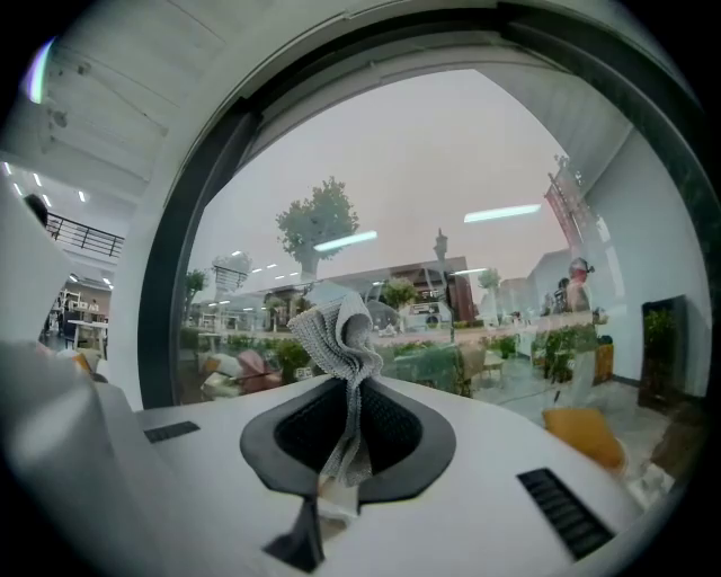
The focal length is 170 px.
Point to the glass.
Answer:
(451, 169)

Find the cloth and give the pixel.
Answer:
(335, 333)

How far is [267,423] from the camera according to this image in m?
0.055
